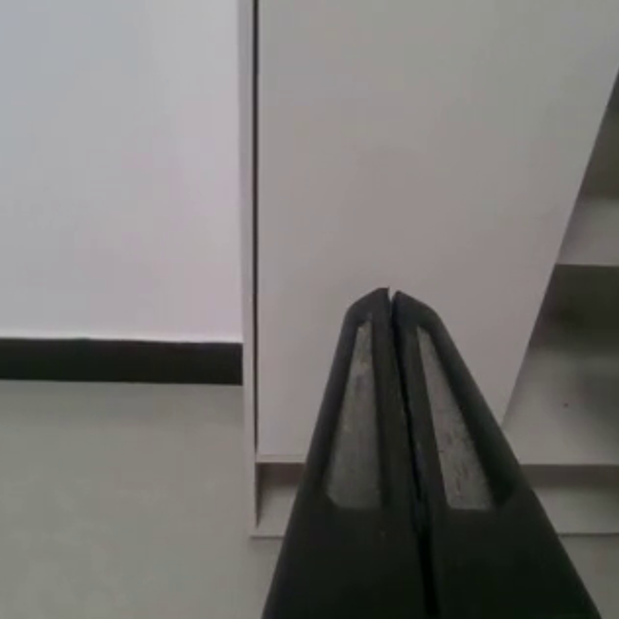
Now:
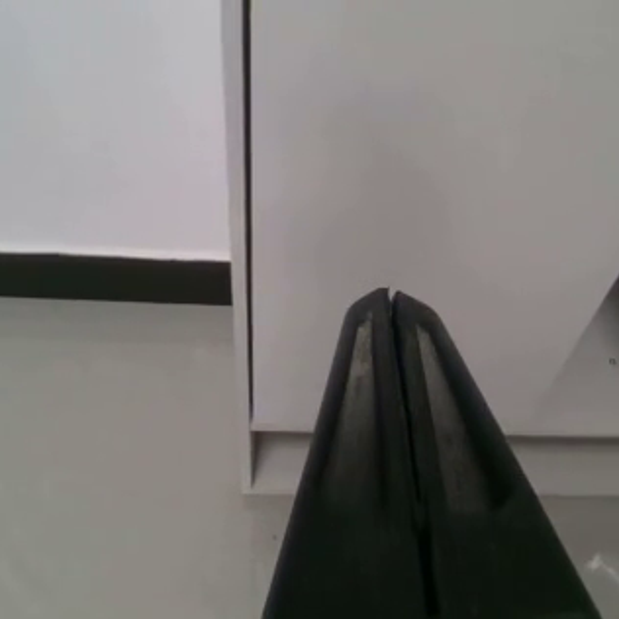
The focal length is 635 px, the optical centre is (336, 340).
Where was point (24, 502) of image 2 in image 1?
[54, 549]
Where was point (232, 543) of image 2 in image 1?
[241, 581]
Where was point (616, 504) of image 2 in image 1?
[587, 541]
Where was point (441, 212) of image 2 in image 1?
[402, 258]
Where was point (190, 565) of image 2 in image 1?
[204, 600]
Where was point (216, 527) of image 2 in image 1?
[226, 567]
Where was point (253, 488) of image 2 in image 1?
[259, 529]
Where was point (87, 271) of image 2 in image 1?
[112, 353]
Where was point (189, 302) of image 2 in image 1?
[203, 382]
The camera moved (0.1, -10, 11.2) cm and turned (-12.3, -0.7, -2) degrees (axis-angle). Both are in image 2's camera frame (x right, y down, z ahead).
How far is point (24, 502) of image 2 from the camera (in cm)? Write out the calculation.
In image 1: (54, 549)
Lens distortion: small
Without the rotation = (54, 549) rotated by (12.3, 0.7, 2) degrees = (71, 396)
Disparity in y = 396 - 502 = -106 px
Pixels from centre = 396 - 340 = 56 px
Depth = (focal length * move down - pixels from centre * move ahead) / disparity = (635 * (-10) - 56 * 11.2) / (-106) = (-6350 - 627.2) / (-106) = -6977.2 / (-106) = 65.8 cm
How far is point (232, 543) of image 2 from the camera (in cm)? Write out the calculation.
In image 1: (241, 581)
Lens distortion: small
Without the rotation = (241, 581) rotated by (12.3, 0.7, 2) degrees = (248, 431)
Disparity in y = 431 - 543 = -112 px
Pixels from centre = 431 - 340 = 91 px
Depth = (focal length * move down - pixels from centre * move ahead) / disparity = (635 * (-10) - 91 * 11.2) / (-112) = (-6350 - 1019.2) / (-112) = -7369.2 / (-112) = 65.8 cm
